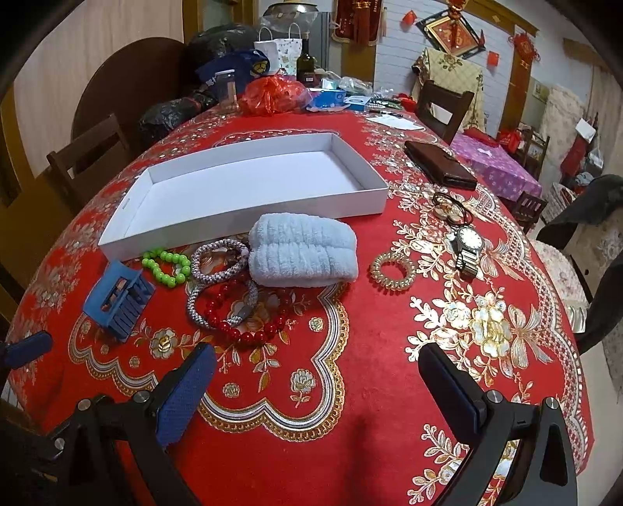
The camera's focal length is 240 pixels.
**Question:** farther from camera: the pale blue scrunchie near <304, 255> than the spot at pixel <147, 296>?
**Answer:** no

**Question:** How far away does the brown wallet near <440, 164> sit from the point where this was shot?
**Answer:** 33.8cm

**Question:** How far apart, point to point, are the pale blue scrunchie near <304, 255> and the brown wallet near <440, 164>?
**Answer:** 33.9cm

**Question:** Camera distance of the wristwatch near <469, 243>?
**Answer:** 21.6cm

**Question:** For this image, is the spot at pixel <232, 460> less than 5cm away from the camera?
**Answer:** no

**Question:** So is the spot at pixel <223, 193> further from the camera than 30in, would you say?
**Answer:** no

